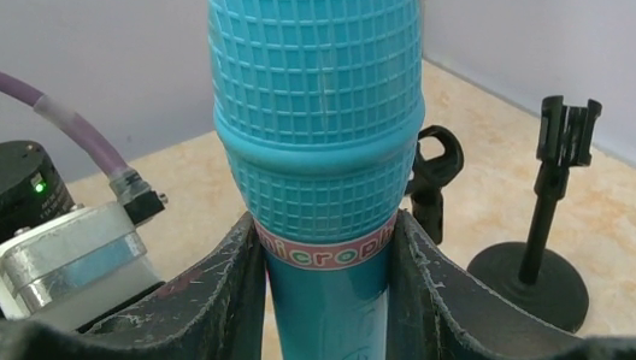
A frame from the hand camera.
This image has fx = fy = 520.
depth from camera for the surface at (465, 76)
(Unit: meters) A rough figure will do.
0.86 m
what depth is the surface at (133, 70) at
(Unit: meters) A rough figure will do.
0.72 m
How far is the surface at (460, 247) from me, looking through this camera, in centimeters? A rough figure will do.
53 cm
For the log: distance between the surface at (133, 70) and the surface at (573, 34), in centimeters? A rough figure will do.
60 cm
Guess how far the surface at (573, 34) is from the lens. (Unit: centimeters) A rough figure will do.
66 cm
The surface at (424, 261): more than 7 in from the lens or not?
no
